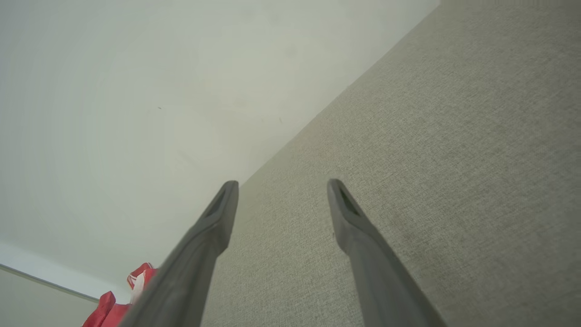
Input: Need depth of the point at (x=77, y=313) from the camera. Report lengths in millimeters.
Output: 897
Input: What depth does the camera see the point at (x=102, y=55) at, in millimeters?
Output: 490
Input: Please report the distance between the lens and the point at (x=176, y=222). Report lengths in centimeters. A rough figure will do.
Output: 82
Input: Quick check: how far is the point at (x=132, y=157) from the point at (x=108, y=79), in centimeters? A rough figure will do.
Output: 22
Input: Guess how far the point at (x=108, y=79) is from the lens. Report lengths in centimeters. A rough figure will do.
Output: 53
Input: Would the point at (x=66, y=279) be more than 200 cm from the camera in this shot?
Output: no
